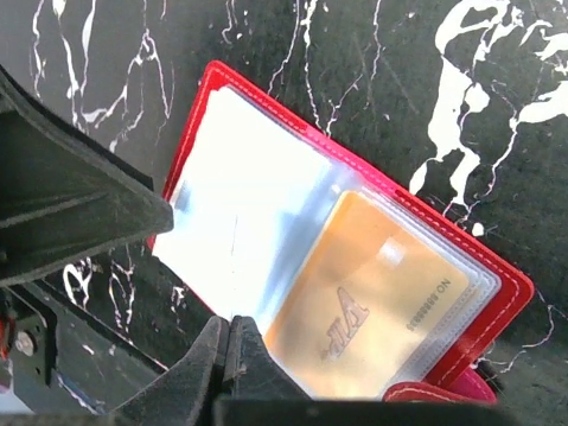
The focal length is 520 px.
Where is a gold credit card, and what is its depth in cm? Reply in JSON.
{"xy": [376, 291], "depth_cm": 19.3}
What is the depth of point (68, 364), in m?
0.384
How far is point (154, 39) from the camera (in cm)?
24.1
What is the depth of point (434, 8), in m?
0.166
